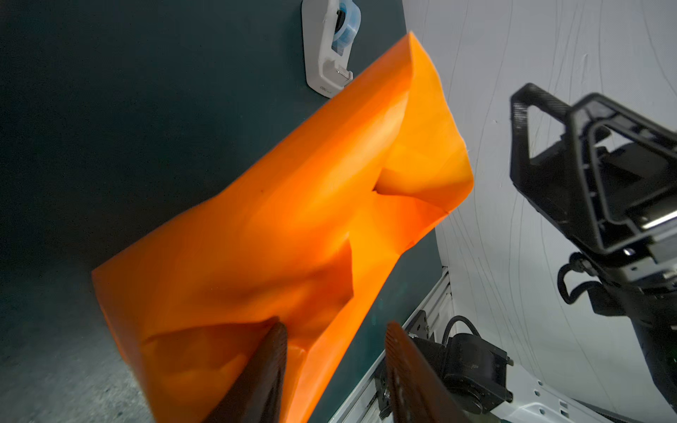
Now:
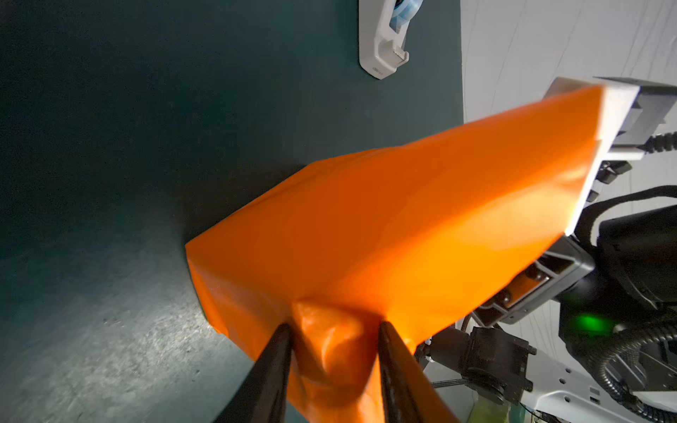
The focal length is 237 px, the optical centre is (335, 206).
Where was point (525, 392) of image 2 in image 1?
[504, 403]
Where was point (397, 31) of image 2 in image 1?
[340, 53]
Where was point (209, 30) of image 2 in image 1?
[136, 49]
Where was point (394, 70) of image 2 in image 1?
[341, 89]
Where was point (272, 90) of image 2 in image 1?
[210, 107]
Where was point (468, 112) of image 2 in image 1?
hidden
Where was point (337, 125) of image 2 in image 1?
hidden
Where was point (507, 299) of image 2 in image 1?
moved
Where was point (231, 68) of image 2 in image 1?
[162, 85]
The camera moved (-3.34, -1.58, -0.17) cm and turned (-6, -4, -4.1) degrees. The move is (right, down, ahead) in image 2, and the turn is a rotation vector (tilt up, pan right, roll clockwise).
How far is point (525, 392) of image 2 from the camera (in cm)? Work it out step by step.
Match in image 1: (504, 403)
Lens distortion: small, but non-square pixels can throw off triangulation
Depth ≈ 32.6 cm
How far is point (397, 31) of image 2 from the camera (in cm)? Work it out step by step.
Match in image 1: (340, 53)
Lens distortion: small, but non-square pixels can throw off triangulation
Depth ≈ 27.9 cm
